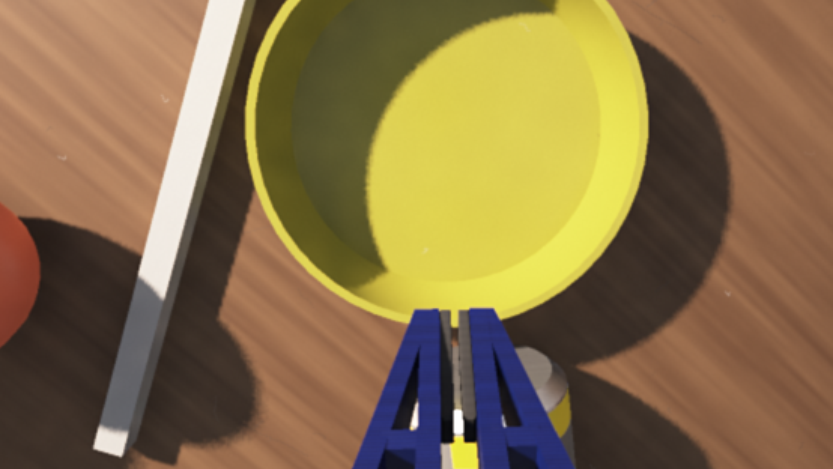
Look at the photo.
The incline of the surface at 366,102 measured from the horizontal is 0°.
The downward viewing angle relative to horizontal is 78°.
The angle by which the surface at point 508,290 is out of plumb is 14°.
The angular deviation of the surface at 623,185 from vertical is 8°.
